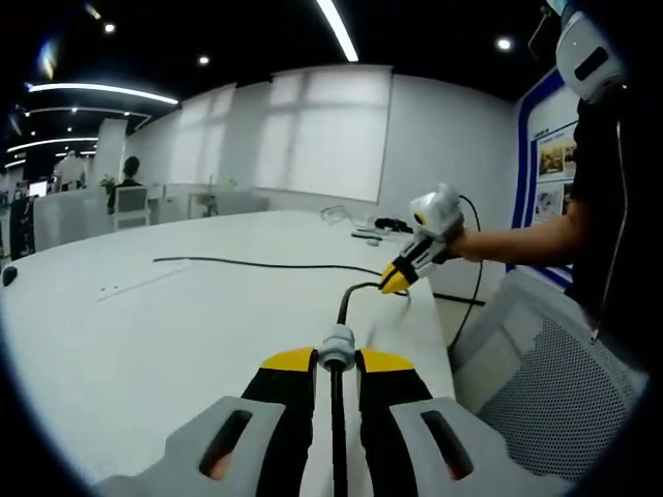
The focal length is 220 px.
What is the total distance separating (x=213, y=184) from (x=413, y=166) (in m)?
3.109

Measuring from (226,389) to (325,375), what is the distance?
119 millimetres

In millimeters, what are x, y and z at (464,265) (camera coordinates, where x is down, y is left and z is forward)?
(170, -1552, 2280)

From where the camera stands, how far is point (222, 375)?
202 mm

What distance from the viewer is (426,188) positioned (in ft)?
7.453

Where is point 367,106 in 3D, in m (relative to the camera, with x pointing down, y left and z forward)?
(-1.785, -0.403, 2.243)

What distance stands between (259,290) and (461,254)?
15.42 inches

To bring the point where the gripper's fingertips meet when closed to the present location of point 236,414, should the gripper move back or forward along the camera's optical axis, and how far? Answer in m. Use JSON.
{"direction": "back", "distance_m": 0.064}

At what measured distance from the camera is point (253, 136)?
278.3 centimetres

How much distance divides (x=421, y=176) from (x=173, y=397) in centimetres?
261.3

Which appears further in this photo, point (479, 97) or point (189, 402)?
point (479, 97)

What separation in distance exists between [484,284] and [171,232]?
298.3cm

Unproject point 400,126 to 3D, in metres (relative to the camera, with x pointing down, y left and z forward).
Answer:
(-1.458, -0.771, 2.183)

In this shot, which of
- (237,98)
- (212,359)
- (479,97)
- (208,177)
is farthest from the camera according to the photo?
(208,177)

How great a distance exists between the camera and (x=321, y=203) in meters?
2.722

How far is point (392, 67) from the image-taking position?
1.968 m

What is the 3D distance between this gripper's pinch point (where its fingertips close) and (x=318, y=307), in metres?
0.294

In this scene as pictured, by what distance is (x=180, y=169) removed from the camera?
3.357m

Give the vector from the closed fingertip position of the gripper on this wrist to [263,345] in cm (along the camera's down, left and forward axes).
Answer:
(7.2, 10.2, 15.8)

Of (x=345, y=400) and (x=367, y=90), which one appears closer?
(x=345, y=400)

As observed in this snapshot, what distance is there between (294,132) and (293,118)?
0.210m

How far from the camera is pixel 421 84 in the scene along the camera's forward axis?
1.932 metres

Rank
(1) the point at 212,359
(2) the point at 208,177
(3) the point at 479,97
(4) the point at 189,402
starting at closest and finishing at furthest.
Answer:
(4) the point at 189,402 < (1) the point at 212,359 < (3) the point at 479,97 < (2) the point at 208,177

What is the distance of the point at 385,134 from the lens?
7.485ft

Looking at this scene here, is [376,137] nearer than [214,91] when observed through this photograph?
Yes

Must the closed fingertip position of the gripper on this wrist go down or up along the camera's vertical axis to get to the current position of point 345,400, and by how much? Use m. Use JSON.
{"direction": "down", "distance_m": 0.106}

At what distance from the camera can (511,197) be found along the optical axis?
1.904 metres
